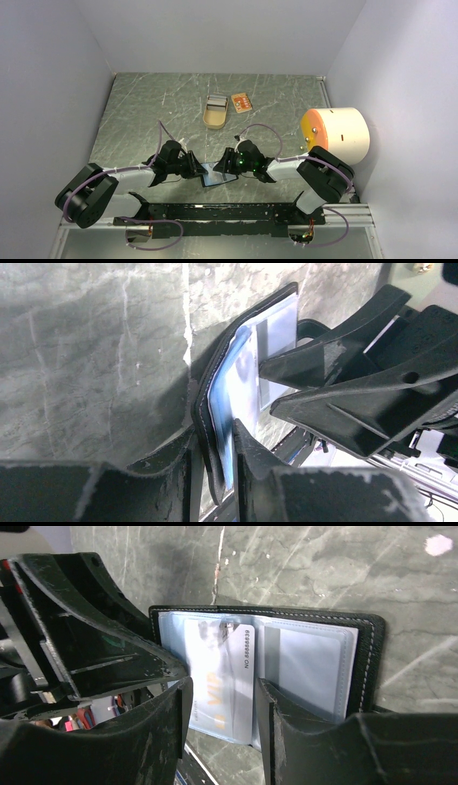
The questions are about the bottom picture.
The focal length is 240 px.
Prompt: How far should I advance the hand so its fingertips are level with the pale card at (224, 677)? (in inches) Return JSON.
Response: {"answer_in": 0.4}

